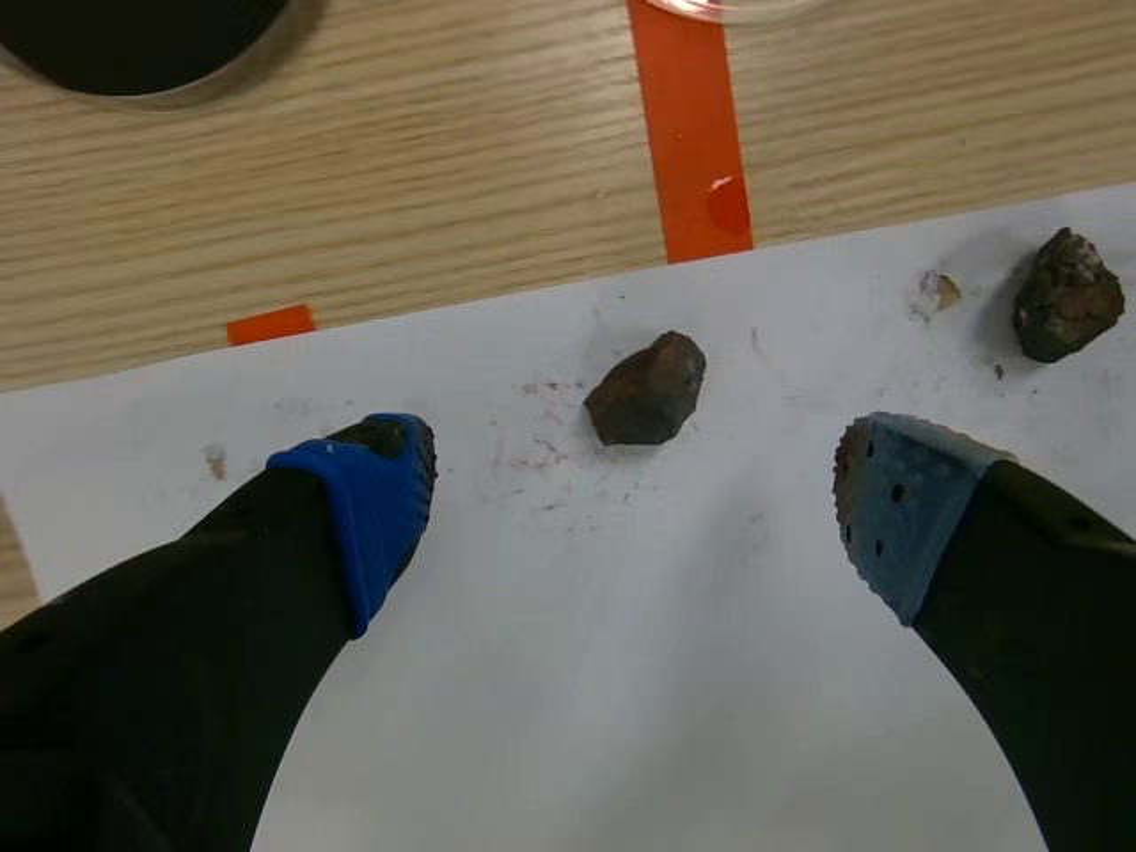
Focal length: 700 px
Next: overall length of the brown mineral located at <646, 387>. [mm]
29 millimetres

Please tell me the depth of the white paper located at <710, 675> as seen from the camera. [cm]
17.6 centimetres

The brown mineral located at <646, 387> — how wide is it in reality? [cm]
2.0 centimetres

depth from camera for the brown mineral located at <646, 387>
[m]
0.145 metres

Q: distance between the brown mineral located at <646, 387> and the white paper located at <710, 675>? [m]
0.079 metres

